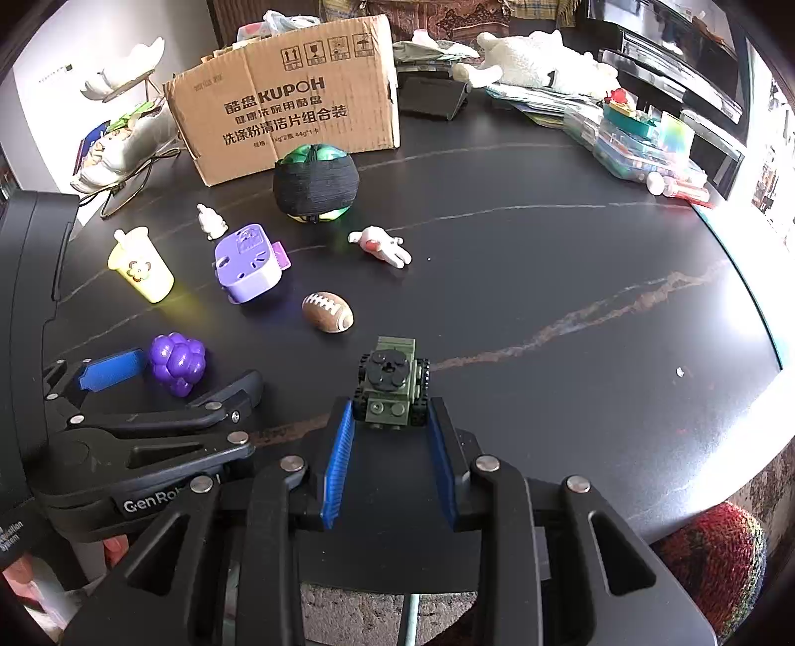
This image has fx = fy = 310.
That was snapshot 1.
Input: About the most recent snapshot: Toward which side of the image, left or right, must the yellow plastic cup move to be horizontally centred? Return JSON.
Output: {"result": "right"}
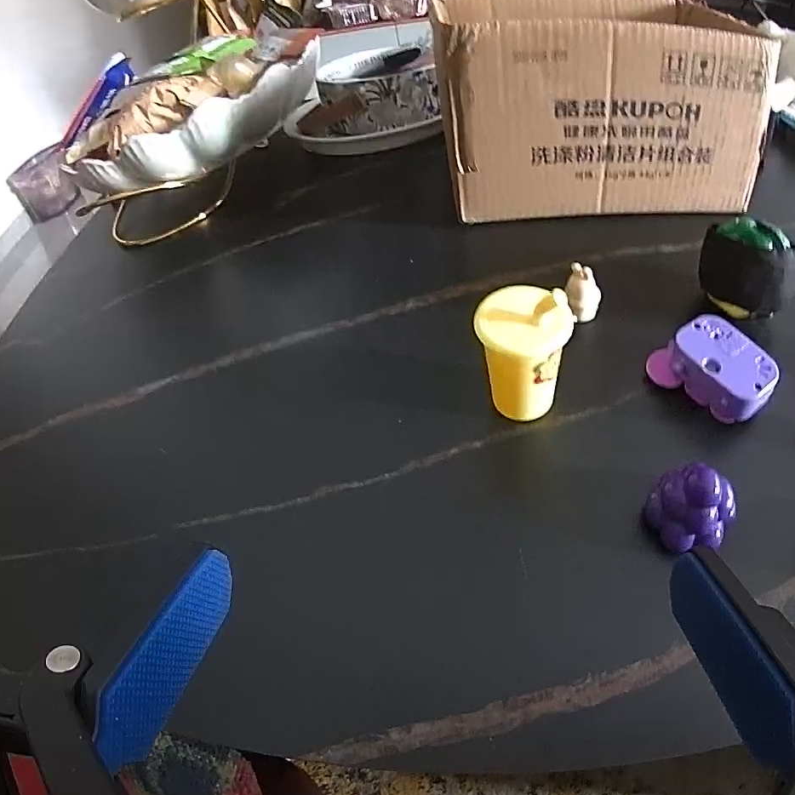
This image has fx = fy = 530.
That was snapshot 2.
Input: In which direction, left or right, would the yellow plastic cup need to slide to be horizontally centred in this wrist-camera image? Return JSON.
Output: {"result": "left"}
